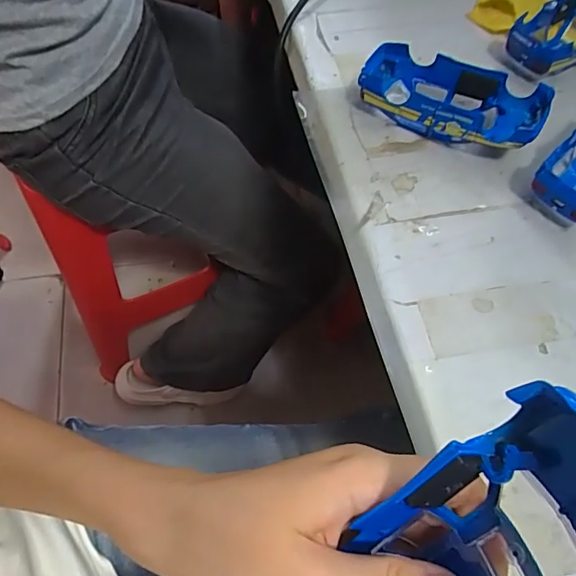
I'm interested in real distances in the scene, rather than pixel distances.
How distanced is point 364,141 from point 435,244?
0.103 meters

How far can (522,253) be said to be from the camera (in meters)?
0.319

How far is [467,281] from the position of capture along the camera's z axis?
1.007ft

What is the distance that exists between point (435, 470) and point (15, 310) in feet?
3.945

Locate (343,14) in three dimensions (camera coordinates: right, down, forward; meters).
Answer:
(0.052, -0.256, 0.456)

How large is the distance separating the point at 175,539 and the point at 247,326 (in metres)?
0.598

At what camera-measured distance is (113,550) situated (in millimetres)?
381

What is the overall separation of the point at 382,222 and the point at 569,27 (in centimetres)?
29.6

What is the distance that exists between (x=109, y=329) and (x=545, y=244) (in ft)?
2.433

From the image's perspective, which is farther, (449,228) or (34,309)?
(34,309)

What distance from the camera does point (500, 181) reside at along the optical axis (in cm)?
35.0

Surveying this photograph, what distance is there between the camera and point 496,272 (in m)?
0.311

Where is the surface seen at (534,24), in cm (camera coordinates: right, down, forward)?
(21.5, -23.0, 42.7)

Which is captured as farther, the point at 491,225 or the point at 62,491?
the point at 491,225

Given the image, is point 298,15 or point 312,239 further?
point 312,239

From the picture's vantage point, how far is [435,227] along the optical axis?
1.066 ft

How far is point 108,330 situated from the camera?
0.871 meters

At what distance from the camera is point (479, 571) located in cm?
16.9

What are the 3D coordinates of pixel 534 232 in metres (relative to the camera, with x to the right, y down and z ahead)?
(0.166, -0.037, 0.329)

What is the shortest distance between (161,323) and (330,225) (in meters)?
0.549

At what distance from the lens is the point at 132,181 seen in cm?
58.7

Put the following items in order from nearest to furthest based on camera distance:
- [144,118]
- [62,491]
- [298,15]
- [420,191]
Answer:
[62,491], [420,191], [298,15], [144,118]

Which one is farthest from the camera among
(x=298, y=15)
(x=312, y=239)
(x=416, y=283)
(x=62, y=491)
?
(x=312, y=239)
